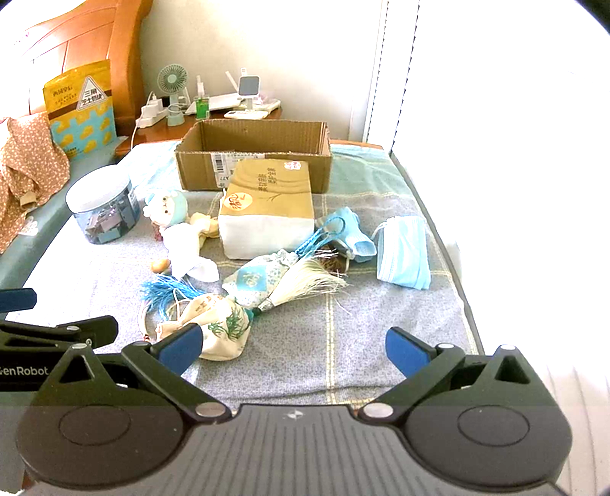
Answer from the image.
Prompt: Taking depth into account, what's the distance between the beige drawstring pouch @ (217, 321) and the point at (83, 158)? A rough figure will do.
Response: Straight line: 87 cm.

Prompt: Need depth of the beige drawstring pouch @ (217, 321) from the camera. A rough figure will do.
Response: It's 22 cm away.

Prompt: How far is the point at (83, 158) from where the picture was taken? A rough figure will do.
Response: Roughly 68 cm from the viewpoint.

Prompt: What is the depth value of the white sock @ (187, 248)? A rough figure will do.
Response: It's 27 cm away.

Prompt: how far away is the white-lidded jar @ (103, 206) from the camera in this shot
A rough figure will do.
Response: Estimated at 29 cm.

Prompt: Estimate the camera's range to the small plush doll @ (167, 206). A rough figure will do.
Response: Looks like 30 cm.

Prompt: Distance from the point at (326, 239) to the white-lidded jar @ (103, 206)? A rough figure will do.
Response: I get 27 cm.

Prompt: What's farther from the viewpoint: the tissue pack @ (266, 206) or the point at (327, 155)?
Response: The point at (327, 155), I'd say.

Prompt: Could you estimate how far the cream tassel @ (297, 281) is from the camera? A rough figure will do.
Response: 27 cm.

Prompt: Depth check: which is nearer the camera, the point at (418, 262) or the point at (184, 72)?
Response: Pretty sure it's the point at (418, 262).

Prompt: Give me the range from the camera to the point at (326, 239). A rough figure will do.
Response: Depth: 28 cm.

